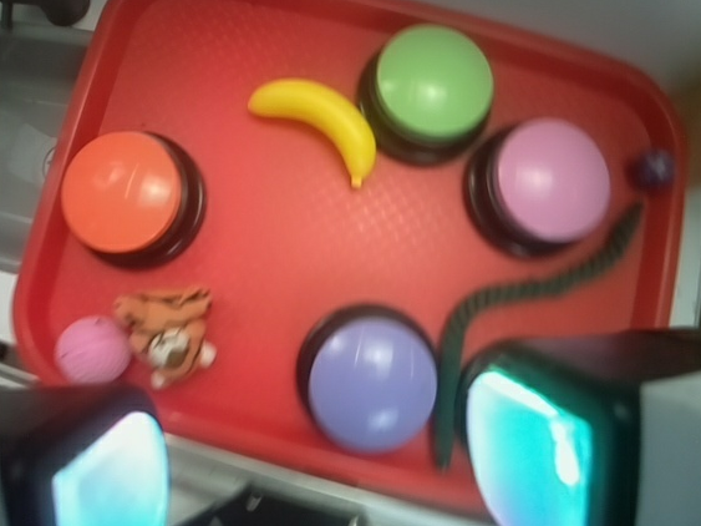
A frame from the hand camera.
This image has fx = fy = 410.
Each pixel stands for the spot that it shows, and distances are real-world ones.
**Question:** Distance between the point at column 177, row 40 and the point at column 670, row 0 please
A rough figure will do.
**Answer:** The distance is about 12 inches.

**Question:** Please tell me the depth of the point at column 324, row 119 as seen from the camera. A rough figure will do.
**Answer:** That's 10 inches.

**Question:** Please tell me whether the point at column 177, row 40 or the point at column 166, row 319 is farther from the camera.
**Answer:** The farther one is the point at column 177, row 40.

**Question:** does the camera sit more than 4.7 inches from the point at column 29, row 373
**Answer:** yep

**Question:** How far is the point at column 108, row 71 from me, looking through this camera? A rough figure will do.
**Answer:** Looks like 10 inches.

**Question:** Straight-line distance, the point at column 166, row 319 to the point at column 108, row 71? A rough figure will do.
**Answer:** I get 7 inches.

